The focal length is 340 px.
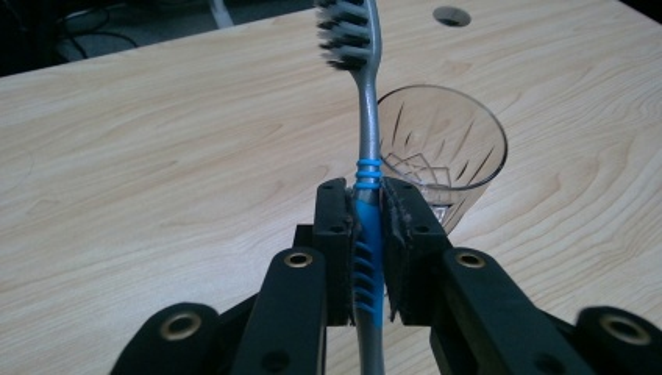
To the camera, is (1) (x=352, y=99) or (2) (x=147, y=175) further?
(1) (x=352, y=99)

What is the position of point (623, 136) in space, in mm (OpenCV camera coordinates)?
(289, -51, 332)

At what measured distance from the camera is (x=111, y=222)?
25.6 centimetres

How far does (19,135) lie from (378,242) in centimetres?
35.7

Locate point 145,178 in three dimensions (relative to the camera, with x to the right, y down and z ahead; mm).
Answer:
(-153, -7, 279)

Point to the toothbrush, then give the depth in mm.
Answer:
[370,235], 95 mm

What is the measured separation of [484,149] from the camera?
0.204 metres

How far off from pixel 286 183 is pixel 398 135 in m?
0.102

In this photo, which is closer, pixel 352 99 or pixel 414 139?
pixel 414 139

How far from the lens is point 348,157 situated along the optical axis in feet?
0.991

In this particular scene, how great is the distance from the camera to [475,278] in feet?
0.206

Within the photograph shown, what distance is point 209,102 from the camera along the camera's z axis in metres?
0.332

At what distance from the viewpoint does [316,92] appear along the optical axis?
346 mm

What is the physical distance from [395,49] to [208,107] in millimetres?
221

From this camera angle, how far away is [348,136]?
316 millimetres

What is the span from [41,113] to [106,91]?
2.28 inches

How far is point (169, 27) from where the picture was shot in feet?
4.949

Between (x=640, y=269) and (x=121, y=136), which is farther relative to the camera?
(x=121, y=136)
